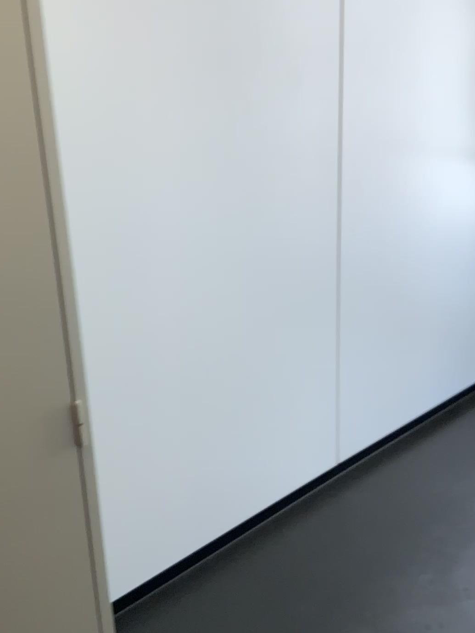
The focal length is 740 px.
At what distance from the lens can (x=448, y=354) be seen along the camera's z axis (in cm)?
335

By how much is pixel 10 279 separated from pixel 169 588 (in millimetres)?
1456

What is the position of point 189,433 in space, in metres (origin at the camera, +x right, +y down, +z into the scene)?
(-0.15, 0.36, 2.29)

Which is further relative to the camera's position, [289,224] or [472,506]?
[472,506]

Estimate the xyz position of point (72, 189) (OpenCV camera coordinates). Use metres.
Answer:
(-0.40, -0.31, 1.77)

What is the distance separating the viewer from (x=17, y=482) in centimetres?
128

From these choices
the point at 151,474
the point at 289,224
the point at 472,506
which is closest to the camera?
the point at 151,474

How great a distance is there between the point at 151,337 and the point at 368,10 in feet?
4.34

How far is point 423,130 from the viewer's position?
2.83 meters

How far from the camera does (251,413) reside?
2468mm

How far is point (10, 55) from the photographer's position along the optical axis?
1.10 m

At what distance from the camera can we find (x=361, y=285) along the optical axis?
9.03ft

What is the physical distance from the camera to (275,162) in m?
2.29

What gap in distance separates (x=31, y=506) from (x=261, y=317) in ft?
4.01

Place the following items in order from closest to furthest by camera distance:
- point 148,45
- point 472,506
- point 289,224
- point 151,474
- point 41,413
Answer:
point 41,413 < point 148,45 < point 151,474 < point 289,224 < point 472,506

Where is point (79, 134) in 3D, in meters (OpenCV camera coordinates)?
(-0.38, -0.44, 1.75)

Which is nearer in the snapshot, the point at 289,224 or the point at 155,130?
the point at 155,130

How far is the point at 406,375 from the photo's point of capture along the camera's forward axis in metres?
3.13

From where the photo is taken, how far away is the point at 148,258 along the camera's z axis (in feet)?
6.63

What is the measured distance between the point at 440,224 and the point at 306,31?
1.12m

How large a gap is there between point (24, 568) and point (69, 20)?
1.12 metres

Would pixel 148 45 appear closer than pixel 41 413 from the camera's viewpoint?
No

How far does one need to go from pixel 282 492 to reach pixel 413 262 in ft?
3.45
